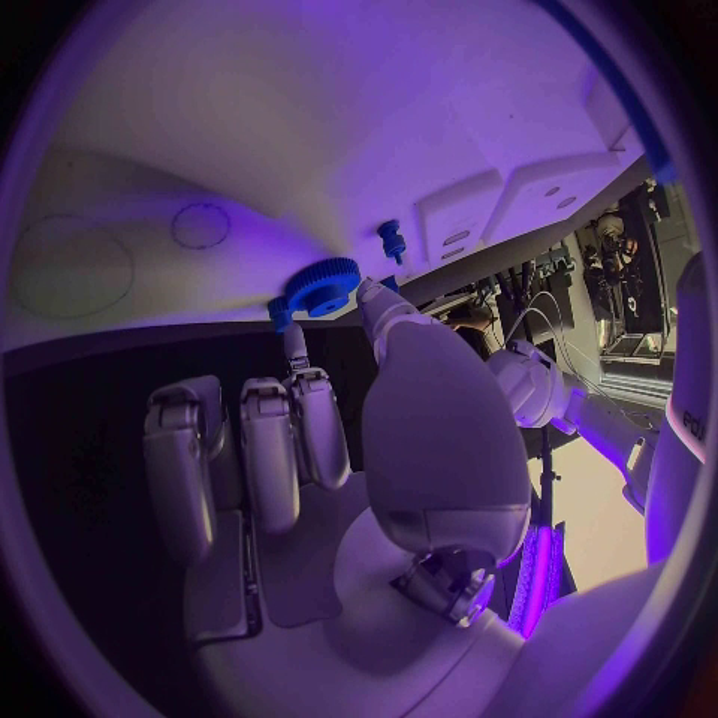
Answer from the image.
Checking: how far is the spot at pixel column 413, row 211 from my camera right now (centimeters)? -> roughly 10.8 cm
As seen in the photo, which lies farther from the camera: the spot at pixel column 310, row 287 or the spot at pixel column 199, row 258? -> the spot at pixel column 310, row 287
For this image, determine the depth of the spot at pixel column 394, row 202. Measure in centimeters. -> roughly 9.5 cm
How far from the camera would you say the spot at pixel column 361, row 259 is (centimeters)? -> roughly 15.3 cm
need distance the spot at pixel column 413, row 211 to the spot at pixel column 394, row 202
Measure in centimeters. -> roughly 2.1 cm
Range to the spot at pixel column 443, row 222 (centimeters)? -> roughly 11.5 cm
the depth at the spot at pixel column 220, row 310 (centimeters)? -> roughly 13.1 cm
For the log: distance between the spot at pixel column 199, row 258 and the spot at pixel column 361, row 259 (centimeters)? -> roughly 11.3 cm
